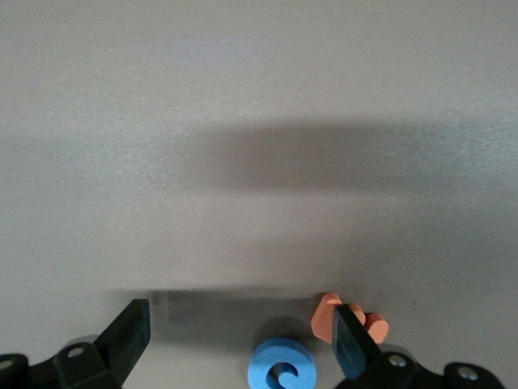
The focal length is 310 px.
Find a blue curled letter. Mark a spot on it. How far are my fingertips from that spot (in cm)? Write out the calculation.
Where the fingertips would meet: at (241, 316), depth ≈ 16.4 cm
Blue curled letter: at (286, 352), depth ≈ 14.9 cm
Ahead = object depth - fingertip depth = 14.9 - 16.4 = -1.5 cm
Right of the fingertips ≈ 2.2 cm
Down from the fingertips ≈ 1.2 cm
Straight-line distance = √(ahead² + right² + down²) = √((-1.5)² + 2.2² + 1.2²) = 2.9 cm
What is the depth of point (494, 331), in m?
0.148
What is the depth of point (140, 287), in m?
0.154
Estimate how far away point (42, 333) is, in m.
0.160
